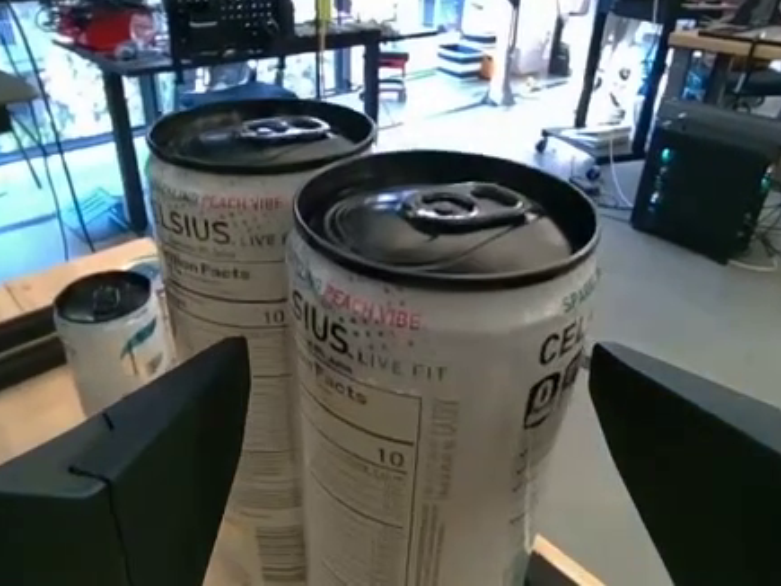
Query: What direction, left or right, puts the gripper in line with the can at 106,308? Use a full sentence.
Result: In the photo, the can at 106,308 is found to the left of the gripper.
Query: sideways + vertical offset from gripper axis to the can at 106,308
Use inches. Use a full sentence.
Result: The sideways and vertical offset from the gripper's axis to the can at 106,308 is 6.6 inches left and 3.4 inches down.
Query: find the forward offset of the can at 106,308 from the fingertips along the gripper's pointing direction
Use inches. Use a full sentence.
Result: The can at 106,308 lies ahead of the gripper tips, along the gripper axis, by 8.2 inches.
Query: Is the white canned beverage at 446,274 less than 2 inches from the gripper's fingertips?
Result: yep
